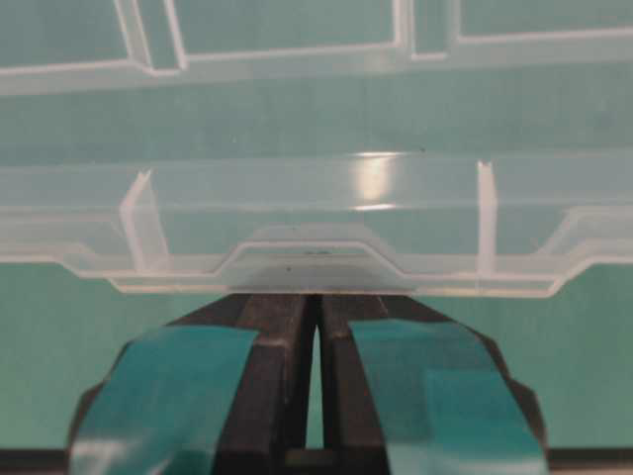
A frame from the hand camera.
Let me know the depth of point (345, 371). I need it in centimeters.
8.0 cm
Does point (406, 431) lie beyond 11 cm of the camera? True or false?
false
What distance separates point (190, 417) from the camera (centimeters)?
7.0 cm
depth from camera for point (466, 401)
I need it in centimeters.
7.3 cm
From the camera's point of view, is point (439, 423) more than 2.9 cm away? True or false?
true
